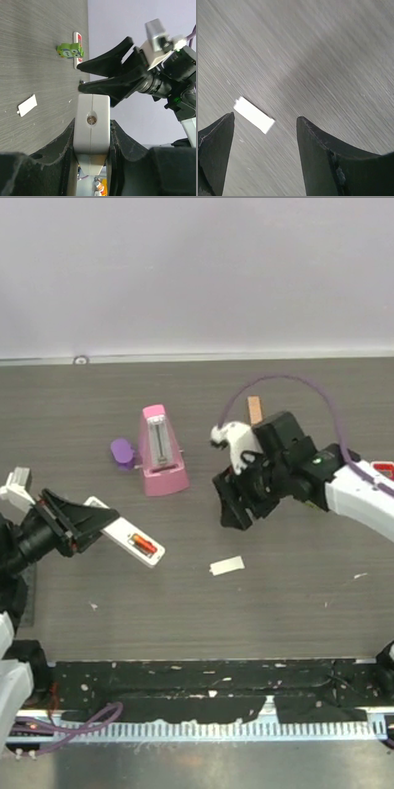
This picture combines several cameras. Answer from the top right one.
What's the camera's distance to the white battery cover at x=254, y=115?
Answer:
266 millimetres
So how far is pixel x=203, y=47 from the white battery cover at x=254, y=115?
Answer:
132 millimetres
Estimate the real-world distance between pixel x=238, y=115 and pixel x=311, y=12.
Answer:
181 millimetres
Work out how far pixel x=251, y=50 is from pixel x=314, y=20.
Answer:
95 millimetres
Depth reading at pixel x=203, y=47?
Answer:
257 millimetres
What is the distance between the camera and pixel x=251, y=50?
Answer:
251 millimetres
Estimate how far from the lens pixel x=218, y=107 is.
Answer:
271 millimetres
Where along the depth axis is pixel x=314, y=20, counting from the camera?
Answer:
238 millimetres
